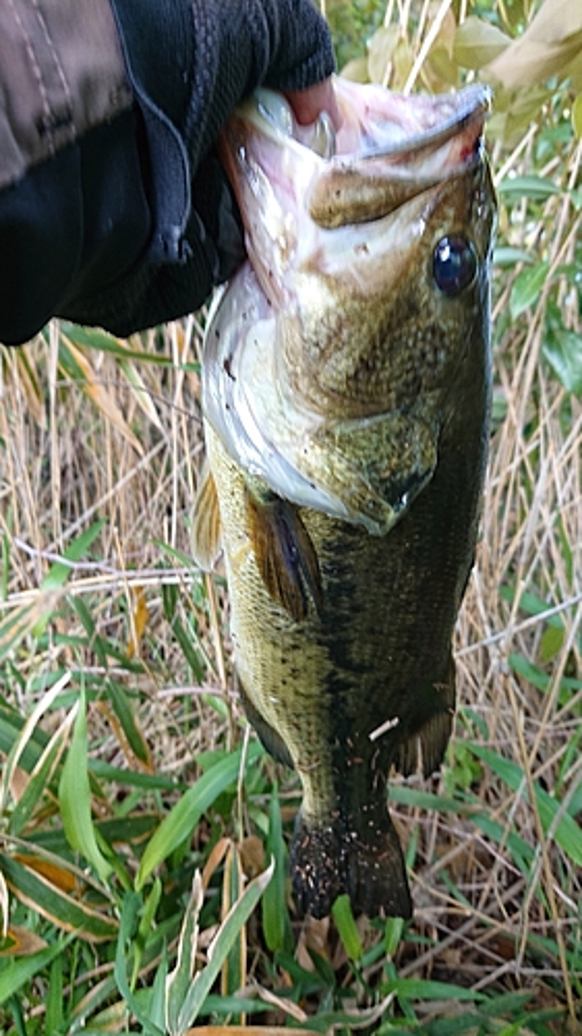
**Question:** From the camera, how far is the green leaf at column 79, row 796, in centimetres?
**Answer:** 62.0 centimetres

